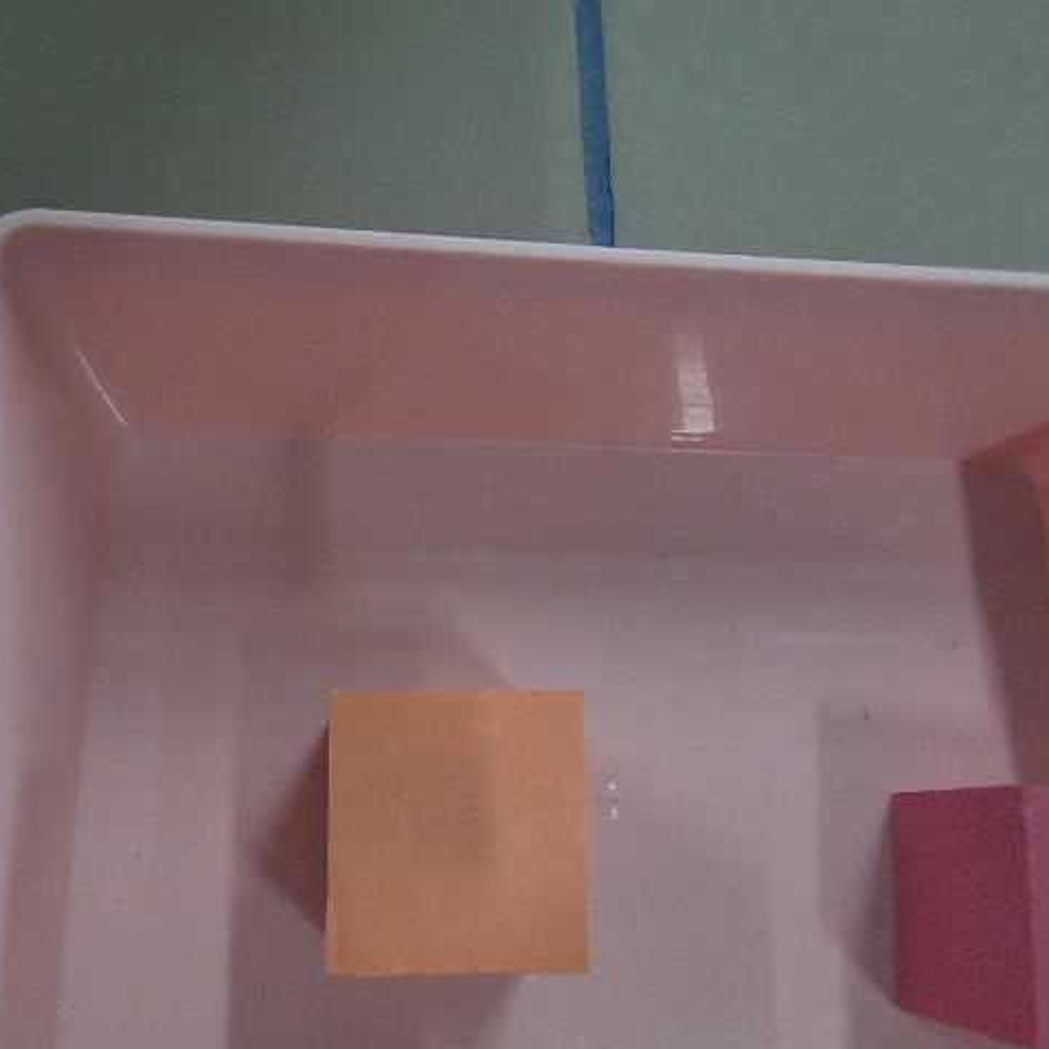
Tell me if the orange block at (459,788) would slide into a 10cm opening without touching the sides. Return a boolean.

true

